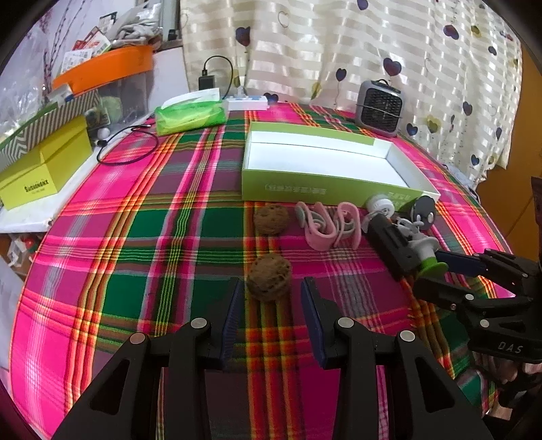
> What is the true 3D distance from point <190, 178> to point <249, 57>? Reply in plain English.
Point <190, 178> and point <249, 57> sit about 45 cm from each other.
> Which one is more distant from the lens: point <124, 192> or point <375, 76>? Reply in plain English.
Comparing point <124, 192> with point <375, 76>, the object at greater depth is point <375, 76>.
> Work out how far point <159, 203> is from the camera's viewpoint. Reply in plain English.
From where the picture was taken, point <159, 203> is about 20 cm away.
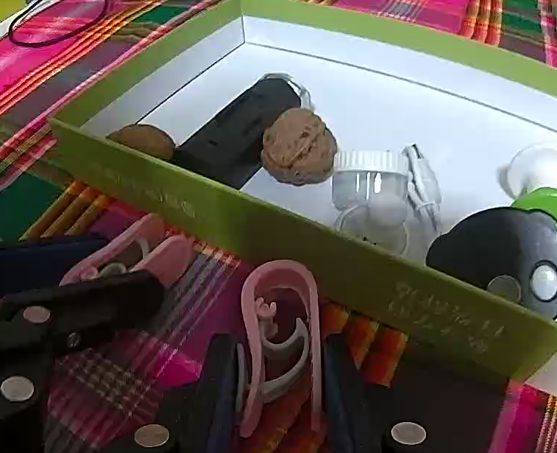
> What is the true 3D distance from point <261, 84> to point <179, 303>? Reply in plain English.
Point <261, 84> and point <179, 303> sit about 10 cm from each other.
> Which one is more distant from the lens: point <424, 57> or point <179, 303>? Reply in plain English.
Comparing point <424, 57> with point <179, 303>, the object at greater depth is point <424, 57>.
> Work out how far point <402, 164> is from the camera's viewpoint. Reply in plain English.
From where the picture was taken, point <402, 164> is about 15 cm away.
